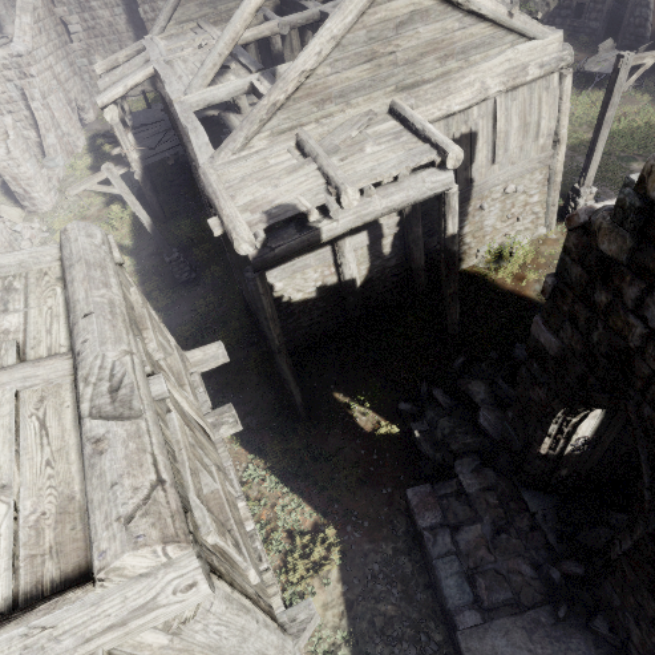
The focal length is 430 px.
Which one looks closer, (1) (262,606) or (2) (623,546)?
(1) (262,606)

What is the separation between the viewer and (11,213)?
2166cm

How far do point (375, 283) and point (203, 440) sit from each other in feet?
27.5

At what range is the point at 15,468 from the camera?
10.1 feet

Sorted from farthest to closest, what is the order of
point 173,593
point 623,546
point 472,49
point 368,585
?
point 472,49 → point 368,585 → point 623,546 → point 173,593

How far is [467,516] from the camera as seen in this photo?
8500 millimetres

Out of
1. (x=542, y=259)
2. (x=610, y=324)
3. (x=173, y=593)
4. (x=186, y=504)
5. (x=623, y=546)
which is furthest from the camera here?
(x=542, y=259)

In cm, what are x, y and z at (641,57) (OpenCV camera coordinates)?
(815, -699, 1128)

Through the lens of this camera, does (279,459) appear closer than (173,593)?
No

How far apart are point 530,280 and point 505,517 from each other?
291 inches

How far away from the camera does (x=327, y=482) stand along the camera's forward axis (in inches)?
407

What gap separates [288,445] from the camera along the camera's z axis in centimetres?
1110

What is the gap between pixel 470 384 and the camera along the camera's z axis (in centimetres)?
1030

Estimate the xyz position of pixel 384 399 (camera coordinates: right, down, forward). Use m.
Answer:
(1.56, 1.97, 11.56)

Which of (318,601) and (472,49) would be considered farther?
(472,49)

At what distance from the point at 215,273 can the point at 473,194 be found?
9.42 m

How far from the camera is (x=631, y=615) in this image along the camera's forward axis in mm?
6134

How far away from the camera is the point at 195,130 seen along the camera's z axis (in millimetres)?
10197

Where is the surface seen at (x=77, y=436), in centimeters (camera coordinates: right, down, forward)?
(-199, 87, 335)

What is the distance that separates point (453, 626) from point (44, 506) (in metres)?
7.38

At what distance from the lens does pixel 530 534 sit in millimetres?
8106

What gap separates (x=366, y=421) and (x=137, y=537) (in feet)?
30.3

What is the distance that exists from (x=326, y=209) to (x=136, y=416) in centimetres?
610
